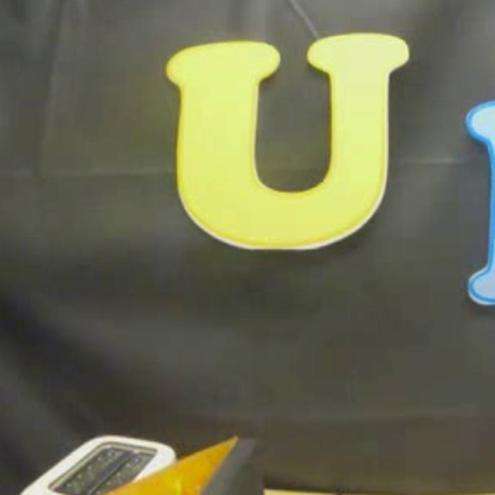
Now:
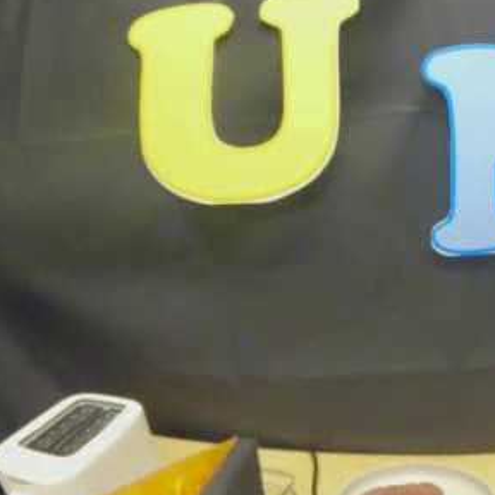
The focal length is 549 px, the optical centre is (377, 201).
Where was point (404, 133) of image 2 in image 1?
[446, 184]
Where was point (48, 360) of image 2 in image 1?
[61, 398]
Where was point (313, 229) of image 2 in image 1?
[352, 276]
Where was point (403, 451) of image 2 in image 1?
[436, 491]
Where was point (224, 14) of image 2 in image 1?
[270, 55]
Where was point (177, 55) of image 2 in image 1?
[220, 94]
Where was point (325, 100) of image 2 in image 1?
[374, 151]
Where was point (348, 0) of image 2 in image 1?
[398, 50]
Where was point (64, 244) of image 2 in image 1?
[87, 280]
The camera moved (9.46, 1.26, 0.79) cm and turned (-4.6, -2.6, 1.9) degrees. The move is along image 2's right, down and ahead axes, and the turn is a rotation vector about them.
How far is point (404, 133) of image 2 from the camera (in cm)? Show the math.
Same point in image 1: (446, 184)
Lens distortion: too large to triangulate
Depth ≈ 75.0 cm
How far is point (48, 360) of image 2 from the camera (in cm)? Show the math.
Same point in image 1: (61, 398)
Lens distortion: too large to triangulate
Depth ≈ 81.6 cm
